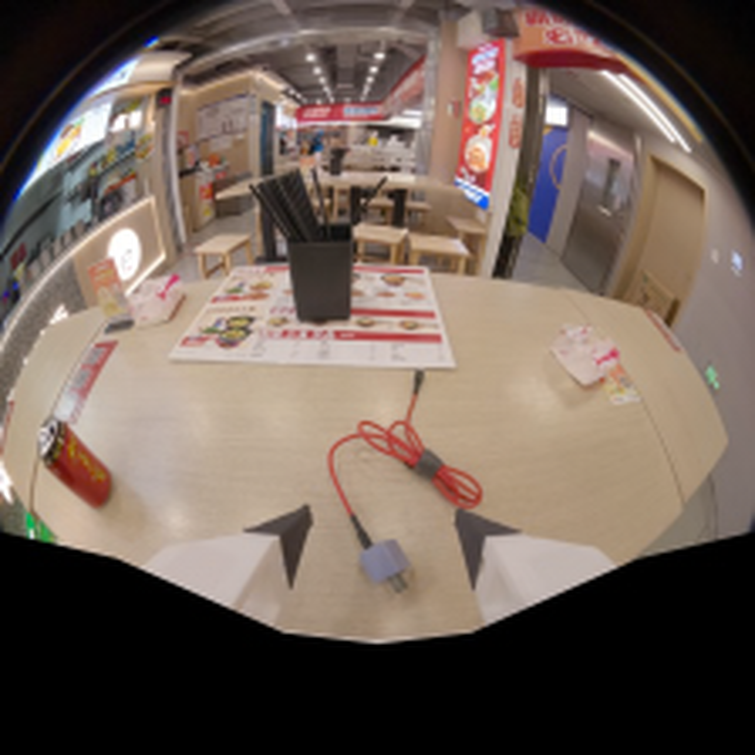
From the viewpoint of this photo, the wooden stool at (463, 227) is 1801 mm away.
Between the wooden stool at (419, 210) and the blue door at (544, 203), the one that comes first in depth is the wooden stool.
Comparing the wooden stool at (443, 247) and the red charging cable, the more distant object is the wooden stool.
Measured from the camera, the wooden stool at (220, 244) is 1526 mm away.
